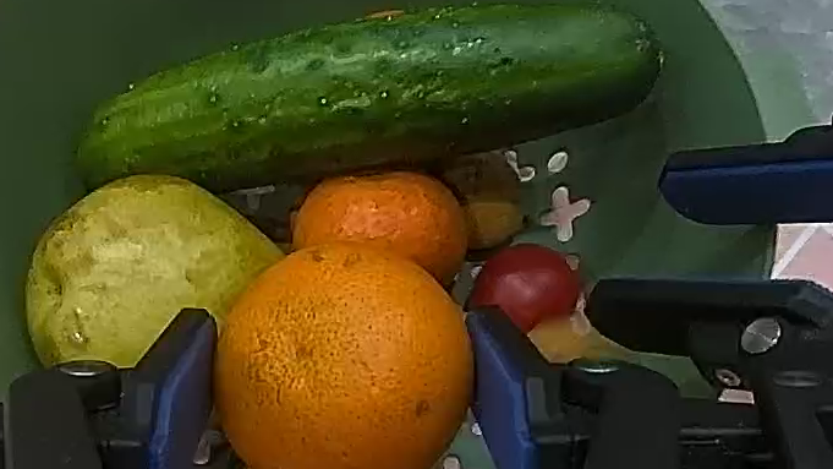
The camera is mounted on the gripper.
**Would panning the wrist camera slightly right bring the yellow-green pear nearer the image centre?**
no

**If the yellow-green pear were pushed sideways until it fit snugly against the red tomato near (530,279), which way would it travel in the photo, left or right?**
right

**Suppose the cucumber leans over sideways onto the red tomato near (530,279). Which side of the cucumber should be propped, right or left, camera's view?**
right

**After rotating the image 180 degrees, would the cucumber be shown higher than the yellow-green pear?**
no

